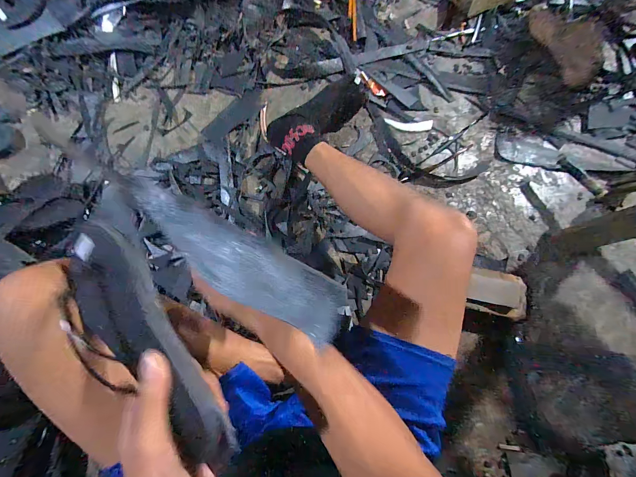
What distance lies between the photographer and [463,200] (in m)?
0.658

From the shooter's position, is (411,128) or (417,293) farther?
(411,128)

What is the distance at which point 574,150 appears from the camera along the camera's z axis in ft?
2.203

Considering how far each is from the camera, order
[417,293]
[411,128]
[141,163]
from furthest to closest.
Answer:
[411,128], [141,163], [417,293]

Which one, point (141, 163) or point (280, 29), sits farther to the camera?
point (280, 29)

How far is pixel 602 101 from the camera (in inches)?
27.07

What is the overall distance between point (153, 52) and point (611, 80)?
3.513 ft

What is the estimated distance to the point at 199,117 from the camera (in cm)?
63.7

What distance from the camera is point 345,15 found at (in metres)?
0.690

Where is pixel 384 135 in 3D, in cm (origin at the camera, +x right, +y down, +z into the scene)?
(15.2, -23.8, 66.3)

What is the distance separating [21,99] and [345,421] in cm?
88.2

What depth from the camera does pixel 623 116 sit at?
0.673 metres

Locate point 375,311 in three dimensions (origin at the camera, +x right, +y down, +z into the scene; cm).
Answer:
(8.1, 10.3, 40.5)

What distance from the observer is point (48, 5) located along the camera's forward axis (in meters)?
0.630

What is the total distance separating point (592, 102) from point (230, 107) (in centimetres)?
85.6

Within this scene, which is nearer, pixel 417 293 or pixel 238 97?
pixel 417 293

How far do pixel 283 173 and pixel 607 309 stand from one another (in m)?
0.718

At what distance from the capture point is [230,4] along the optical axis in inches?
26.04

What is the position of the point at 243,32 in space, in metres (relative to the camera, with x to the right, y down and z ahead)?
(-0.172, -0.475, 0.664)

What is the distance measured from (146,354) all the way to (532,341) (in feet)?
2.136

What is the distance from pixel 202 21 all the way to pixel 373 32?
0.400m

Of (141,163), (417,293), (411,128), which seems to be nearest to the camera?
(417,293)

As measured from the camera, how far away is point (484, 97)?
703 millimetres
